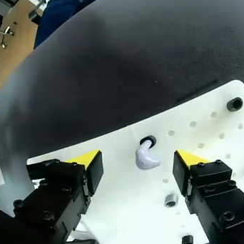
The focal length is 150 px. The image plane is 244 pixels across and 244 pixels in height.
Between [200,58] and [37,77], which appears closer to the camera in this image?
[200,58]

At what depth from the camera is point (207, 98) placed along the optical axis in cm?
11.2

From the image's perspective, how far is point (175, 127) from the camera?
12.4cm

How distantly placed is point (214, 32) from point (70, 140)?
0.662 ft

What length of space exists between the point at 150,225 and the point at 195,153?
9.3cm

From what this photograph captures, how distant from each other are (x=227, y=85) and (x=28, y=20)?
103.55 inches

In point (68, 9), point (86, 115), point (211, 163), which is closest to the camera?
point (211, 163)

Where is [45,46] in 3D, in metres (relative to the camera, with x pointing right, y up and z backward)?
(-0.131, 0.117, -0.205)

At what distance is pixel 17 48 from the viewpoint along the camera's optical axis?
5.320ft

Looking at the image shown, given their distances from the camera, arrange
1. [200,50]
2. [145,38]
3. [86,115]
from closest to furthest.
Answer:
[200,50]
[145,38]
[86,115]

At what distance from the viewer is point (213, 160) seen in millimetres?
110

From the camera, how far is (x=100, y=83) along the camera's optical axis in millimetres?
160

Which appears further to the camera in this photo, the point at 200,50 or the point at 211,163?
the point at 200,50

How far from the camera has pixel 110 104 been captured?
0.15 m

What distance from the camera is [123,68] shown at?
150 millimetres

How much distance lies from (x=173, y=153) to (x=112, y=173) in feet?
0.21

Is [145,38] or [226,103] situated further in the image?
[145,38]

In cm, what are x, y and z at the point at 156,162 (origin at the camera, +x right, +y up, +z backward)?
(2.3, -2.8, -10.0)

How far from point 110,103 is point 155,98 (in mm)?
47

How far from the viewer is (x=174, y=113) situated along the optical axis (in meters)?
0.12

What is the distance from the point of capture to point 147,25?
0.457ft

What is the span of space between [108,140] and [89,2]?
0.67 m

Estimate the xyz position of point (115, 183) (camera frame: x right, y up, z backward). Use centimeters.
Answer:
(-0.8, -6.3, -14.6)
